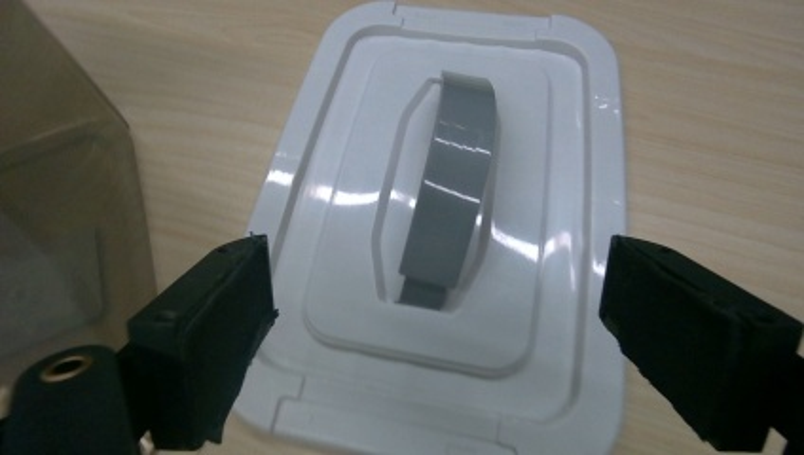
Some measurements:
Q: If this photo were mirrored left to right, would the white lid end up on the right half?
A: No
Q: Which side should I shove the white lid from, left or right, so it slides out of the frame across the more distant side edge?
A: Right
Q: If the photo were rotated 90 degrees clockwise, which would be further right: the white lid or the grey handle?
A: The white lid
